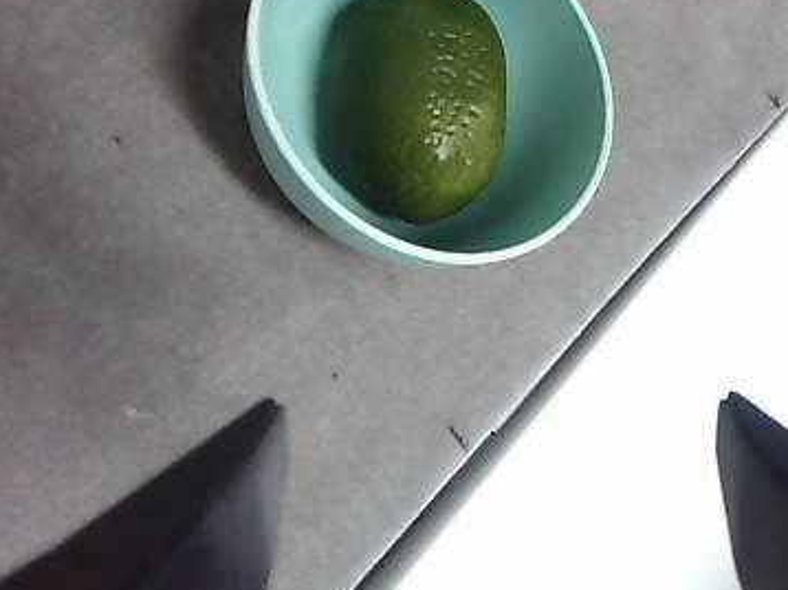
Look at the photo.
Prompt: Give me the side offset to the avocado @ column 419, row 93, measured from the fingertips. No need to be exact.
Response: left by 1 in

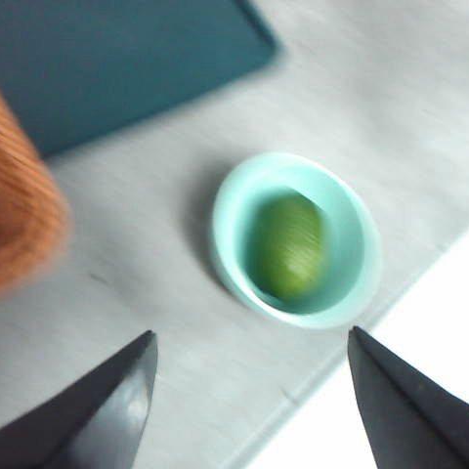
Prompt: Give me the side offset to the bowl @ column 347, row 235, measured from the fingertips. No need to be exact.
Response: right by 3 in

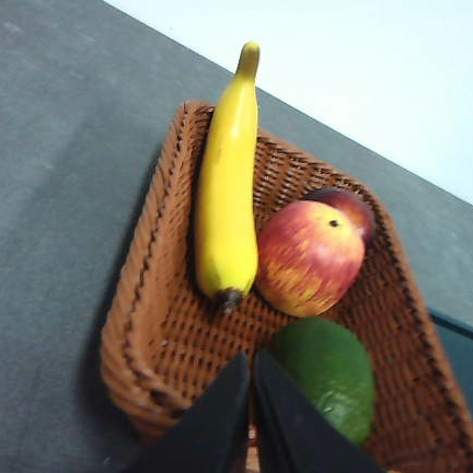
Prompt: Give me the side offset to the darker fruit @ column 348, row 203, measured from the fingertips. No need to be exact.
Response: right by 3 in

